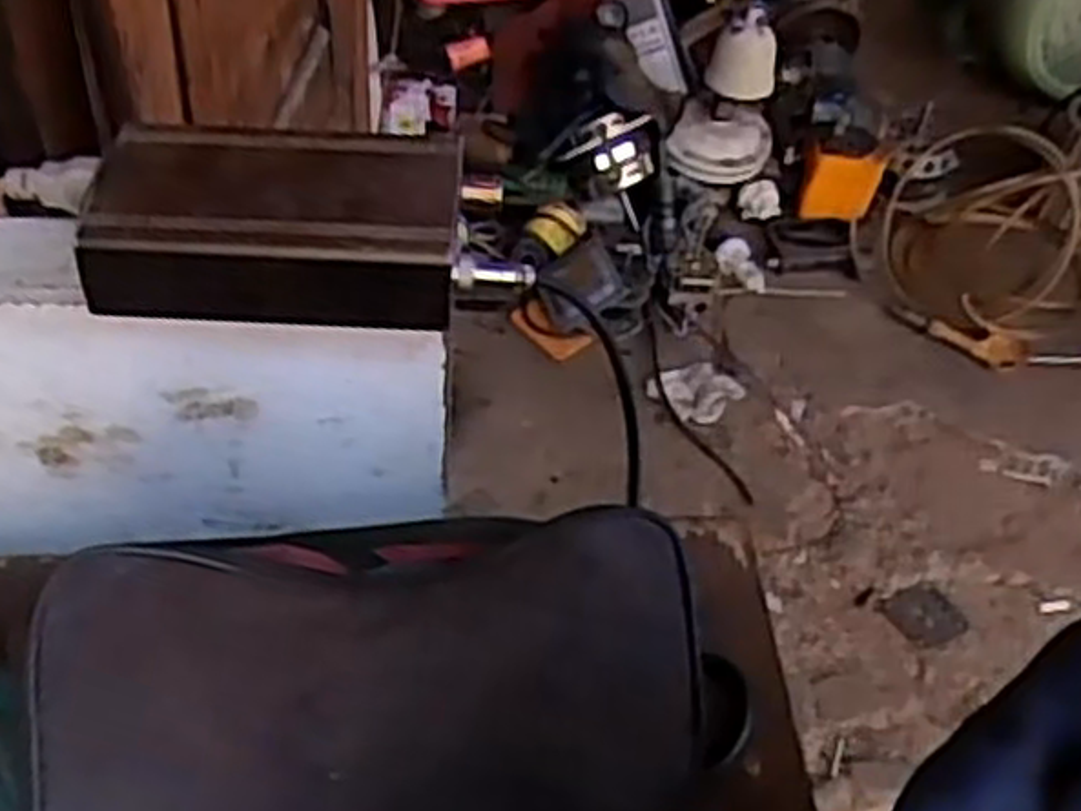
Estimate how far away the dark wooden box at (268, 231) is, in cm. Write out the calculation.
Edge pixels: (77, 219), (456, 238)
Physical span ~ 15.3 cm
Span in pixels = sqrt((456 - 77)**2 + (238 - 219)**2) = 379 px
Focal length ~ 1250 px
Distance from the camera = focal length * physical span / span in pixels = 1250 * 15.3 / 379 = 50.5 cm
